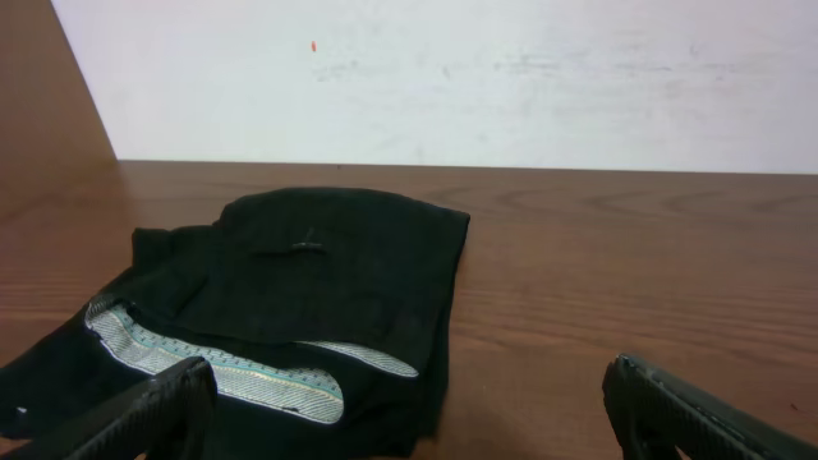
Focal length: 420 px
how far ahead along the gripper direction is the black garment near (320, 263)
Roughly is fine.
Answer:
Something like 22cm.
From the wrist camera, does the black garment show up left or right of the gripper?
Answer:
The black garment? left.
